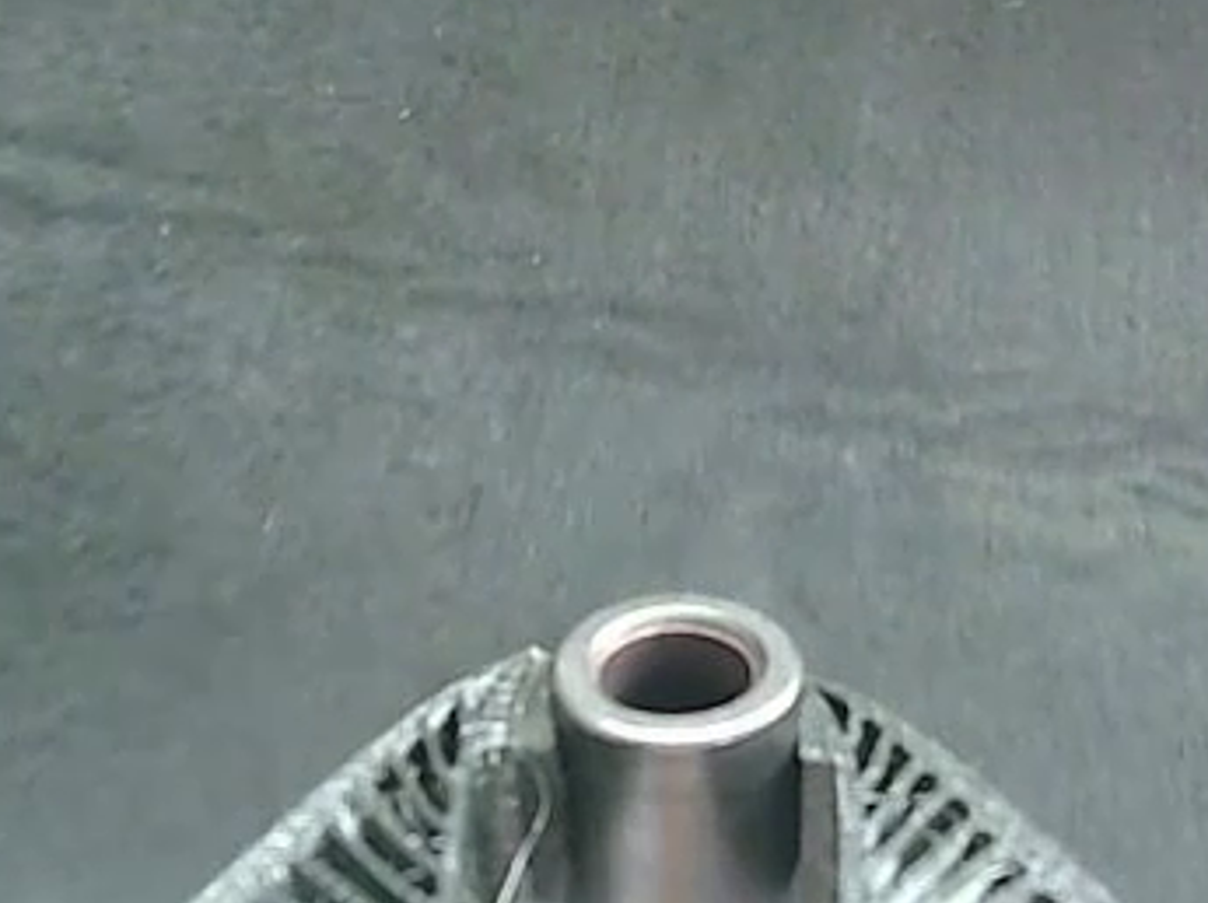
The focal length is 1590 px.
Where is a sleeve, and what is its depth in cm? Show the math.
Pixel: (674, 838)
Opposite edges: (561, 843), (800, 843)
Span in the image = 800 - 561 = 239 px
True span: about 1.9 cm
Depth = focal length * true span / span in the image = 1590 * 1.9 / 239 = 12.6 cm
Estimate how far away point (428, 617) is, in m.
0.231
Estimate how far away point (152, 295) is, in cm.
23.2
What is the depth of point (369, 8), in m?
0.261
